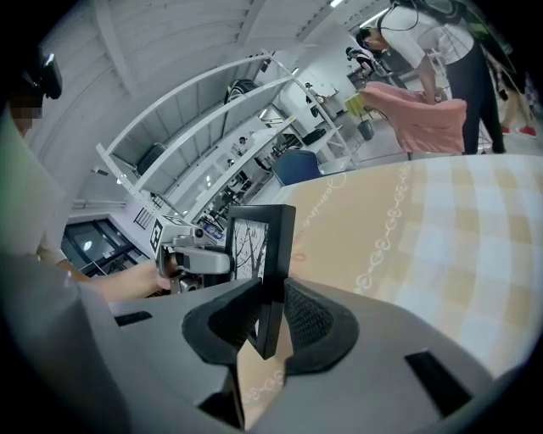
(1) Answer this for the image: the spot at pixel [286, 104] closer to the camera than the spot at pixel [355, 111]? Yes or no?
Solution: Yes.
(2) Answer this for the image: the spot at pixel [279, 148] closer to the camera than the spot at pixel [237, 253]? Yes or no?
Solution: No.
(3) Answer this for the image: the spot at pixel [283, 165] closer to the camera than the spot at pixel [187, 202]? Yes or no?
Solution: Yes.
